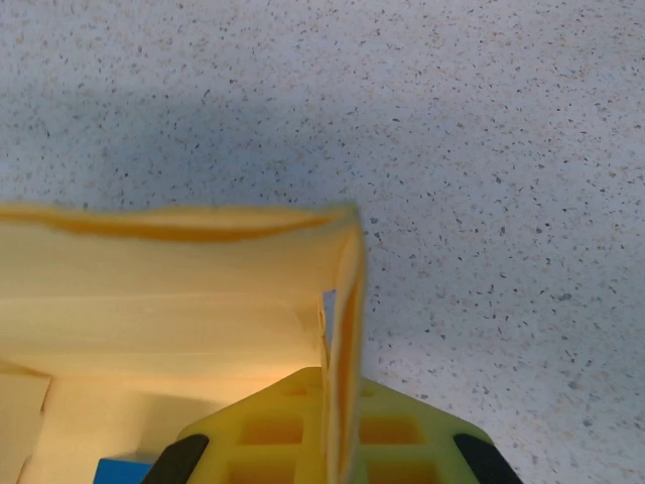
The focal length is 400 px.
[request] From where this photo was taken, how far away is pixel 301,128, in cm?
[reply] Looks like 24.6 cm.
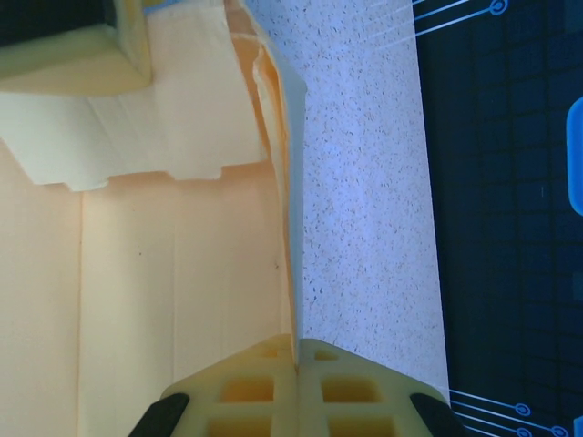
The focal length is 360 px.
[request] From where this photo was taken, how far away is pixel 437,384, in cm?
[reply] Looks like 47.2 cm.
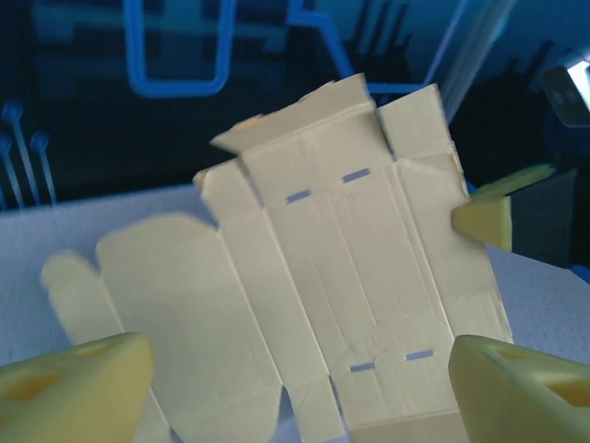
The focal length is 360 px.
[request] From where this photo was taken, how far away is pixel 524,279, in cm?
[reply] Looks like 58.9 cm.
